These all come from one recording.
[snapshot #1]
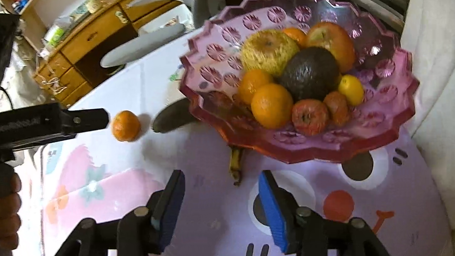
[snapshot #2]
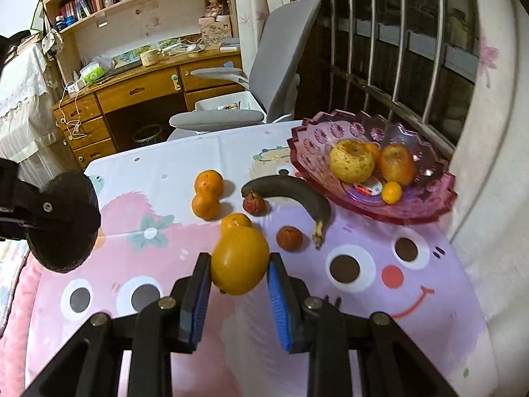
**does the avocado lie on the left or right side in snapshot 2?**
left

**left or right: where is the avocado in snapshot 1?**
right

